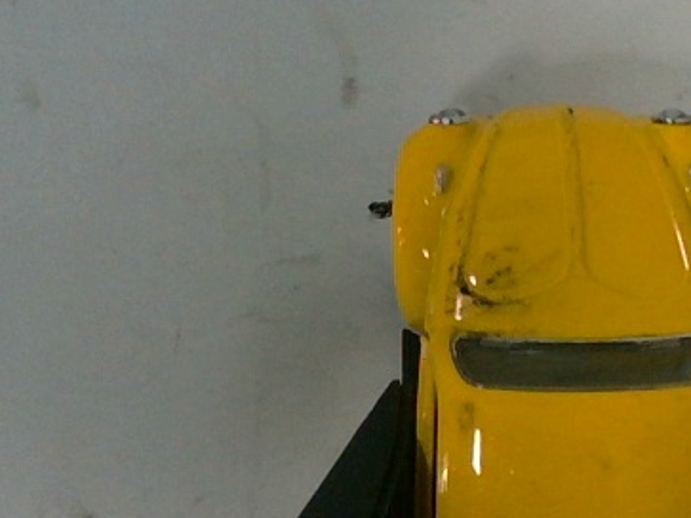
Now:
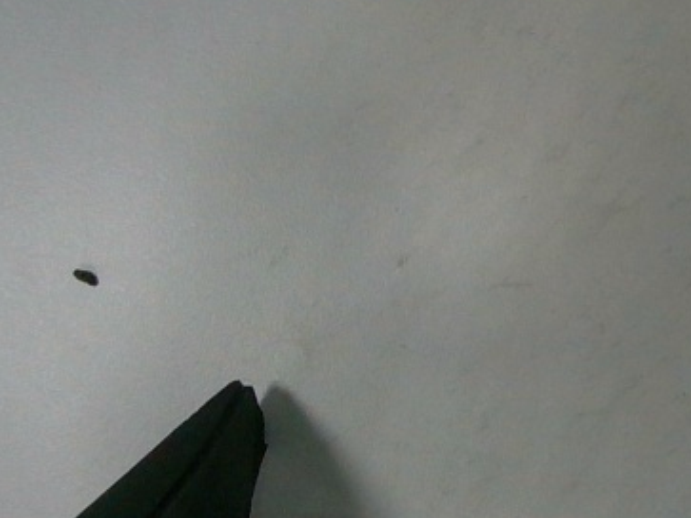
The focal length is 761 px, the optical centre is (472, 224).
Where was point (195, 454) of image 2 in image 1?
on the gripper
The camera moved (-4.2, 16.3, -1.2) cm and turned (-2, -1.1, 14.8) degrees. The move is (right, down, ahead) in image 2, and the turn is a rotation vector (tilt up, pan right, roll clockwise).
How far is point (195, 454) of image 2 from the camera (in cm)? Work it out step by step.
Same point in image 1: it moves with the camera, so can't triangulate
Depth: about 8.2 cm
